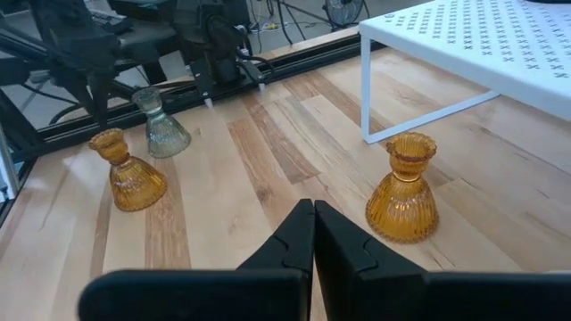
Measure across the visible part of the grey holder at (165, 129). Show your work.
Physical size ≈ 10.3 cm
Opposite edges: (152, 87), (173, 155)
Apparent size = sqrt((173 - 152)^2 + (155 - 87)^2) = 71 px
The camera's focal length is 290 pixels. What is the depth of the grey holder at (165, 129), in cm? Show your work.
Depth = focal length * physical size / apparent size = 290 * 10.3 / 71 = 42.1 cm
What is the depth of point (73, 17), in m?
0.343
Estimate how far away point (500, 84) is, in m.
0.177
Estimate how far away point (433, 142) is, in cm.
23.3
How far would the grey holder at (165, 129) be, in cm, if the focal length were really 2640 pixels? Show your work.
Depth = focal length * physical size / apparent size = 2640 * 10.3 / 71 = 383.0 cm
